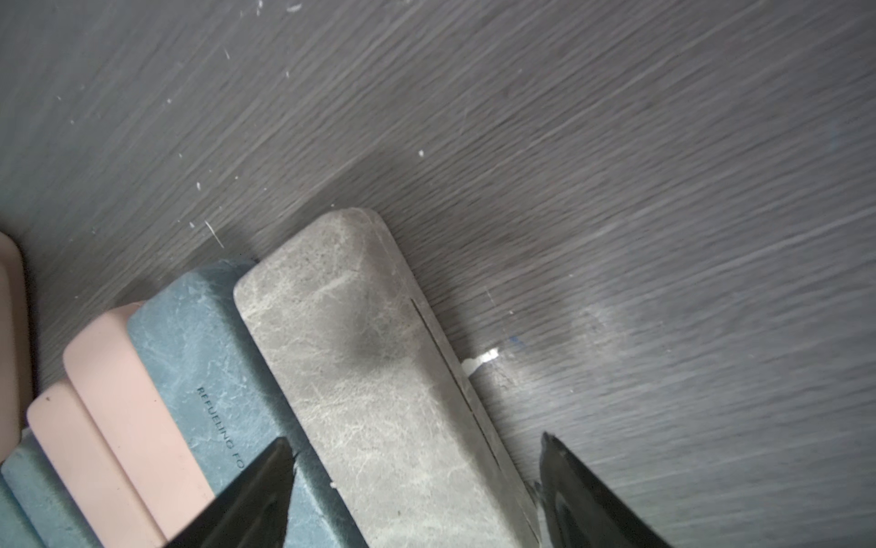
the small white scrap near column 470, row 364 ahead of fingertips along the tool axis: 4.7 centimetres
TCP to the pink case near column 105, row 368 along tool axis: 6.7 centimetres
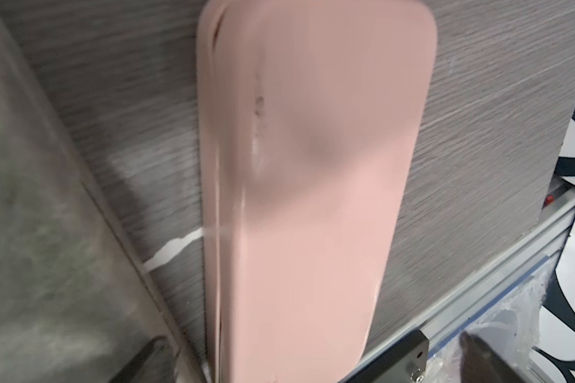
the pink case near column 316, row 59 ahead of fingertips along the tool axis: 1.7 centimetres
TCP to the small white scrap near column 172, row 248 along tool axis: 2.9 centimetres
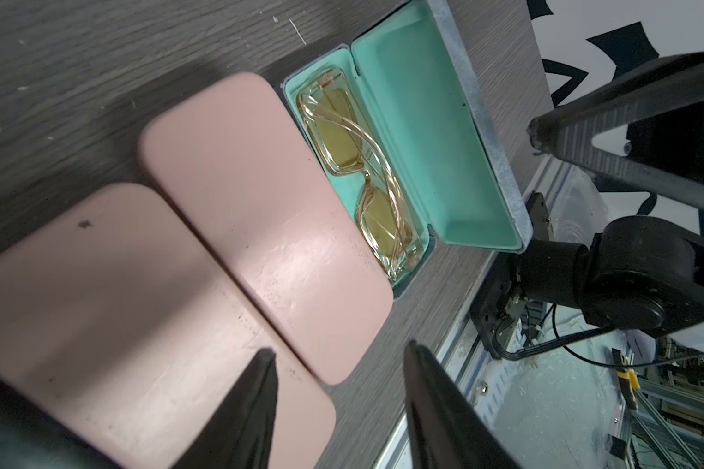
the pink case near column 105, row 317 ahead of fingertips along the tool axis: 1.7 centimetres
